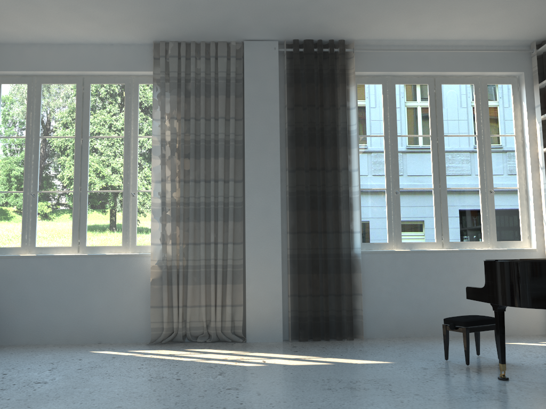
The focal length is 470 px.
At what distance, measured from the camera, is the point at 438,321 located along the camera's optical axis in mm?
5037

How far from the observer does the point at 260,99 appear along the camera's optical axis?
200 inches

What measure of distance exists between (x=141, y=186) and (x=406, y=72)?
3220 mm

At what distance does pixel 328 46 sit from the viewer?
5.25 metres

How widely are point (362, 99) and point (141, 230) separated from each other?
113 inches

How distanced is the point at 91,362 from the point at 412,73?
4.42 metres

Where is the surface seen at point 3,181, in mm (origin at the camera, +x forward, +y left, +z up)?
(5123, 2921, 316)

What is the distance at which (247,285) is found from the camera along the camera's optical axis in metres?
4.88

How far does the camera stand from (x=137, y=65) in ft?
17.1

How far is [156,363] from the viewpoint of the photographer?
3.88m

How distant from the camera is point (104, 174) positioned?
517cm

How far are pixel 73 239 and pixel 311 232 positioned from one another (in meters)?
2.54

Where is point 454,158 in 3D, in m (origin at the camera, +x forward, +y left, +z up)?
(5.33, -2.04, 0.59)

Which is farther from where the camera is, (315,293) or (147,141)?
(147,141)

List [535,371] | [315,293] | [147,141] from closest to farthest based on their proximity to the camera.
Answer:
[535,371]
[315,293]
[147,141]

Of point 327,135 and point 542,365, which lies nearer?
point 542,365

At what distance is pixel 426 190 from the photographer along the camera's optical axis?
5.28 m

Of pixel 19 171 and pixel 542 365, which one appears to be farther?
pixel 19 171

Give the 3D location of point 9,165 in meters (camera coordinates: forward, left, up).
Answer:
(5.14, 2.86, 0.49)

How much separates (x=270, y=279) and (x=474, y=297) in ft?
6.81

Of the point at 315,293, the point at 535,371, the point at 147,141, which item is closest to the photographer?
the point at 535,371

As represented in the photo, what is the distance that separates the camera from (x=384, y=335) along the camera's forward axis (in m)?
5.00

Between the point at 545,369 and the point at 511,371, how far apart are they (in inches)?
11.1
